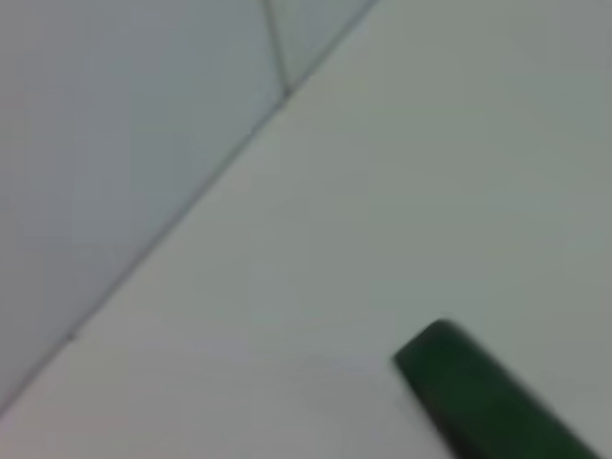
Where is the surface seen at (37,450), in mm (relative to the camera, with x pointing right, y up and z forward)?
(-81, -67, 353)

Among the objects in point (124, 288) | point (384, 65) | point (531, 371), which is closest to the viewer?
point (531, 371)

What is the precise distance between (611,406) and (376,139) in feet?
0.512

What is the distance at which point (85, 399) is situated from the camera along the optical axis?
36.5 centimetres

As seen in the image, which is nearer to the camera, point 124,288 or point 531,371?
point 531,371

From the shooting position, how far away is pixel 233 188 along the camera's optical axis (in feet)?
1.416

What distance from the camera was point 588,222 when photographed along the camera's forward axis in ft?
1.261

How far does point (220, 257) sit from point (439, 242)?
3.09 inches

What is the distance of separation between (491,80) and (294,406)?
7.01 inches

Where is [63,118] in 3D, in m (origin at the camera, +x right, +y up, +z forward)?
(-0.077, 0.036, 0.364)

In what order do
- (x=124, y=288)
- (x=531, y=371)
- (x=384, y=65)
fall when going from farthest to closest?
(x=384, y=65), (x=124, y=288), (x=531, y=371)

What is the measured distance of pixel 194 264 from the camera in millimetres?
403

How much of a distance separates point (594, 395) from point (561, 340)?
0.077 ft

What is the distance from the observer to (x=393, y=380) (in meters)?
0.347

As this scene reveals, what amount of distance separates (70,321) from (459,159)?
15.3 cm

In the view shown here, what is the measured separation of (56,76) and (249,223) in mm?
94

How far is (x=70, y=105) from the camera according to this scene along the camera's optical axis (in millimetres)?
365

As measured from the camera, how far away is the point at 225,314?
1.252 feet

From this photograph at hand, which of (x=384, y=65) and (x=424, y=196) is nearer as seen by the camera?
(x=424, y=196)

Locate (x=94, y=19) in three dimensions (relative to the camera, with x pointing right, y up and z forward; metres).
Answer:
(-0.068, 0.068, 0.365)

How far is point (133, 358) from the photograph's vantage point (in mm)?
375

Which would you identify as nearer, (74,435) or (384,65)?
(74,435)

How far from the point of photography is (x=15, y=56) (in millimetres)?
341
